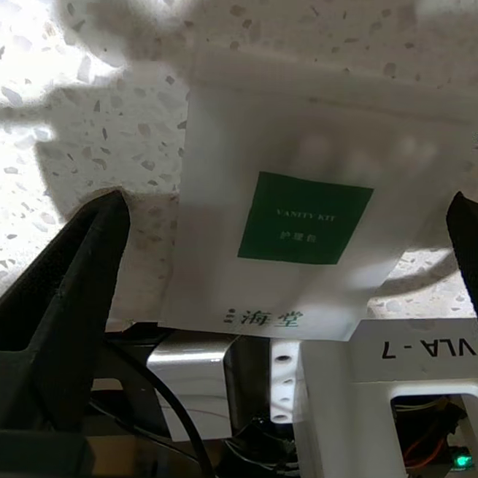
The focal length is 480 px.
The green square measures 3.0 centimetres across.
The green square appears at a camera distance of 13.2 centimetres.
